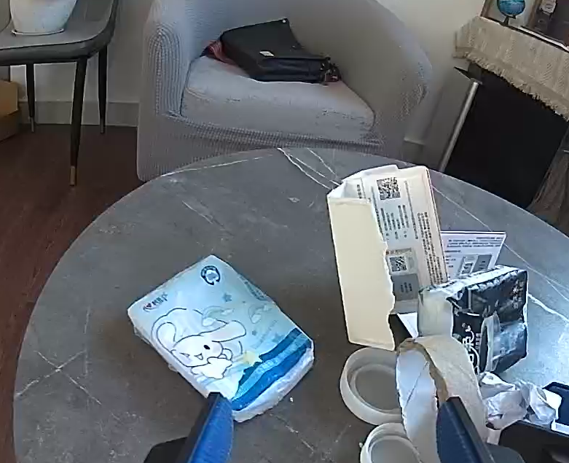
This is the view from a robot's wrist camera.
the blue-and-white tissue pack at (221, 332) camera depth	20 centimetres
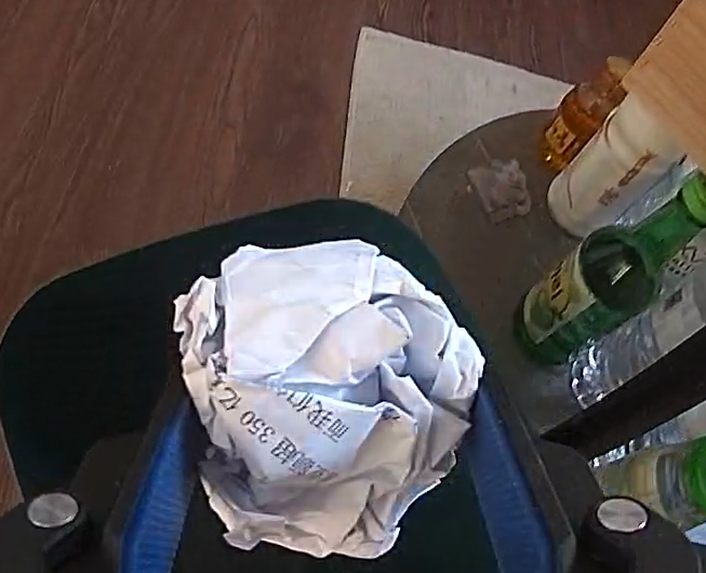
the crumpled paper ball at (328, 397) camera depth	10 centimetres
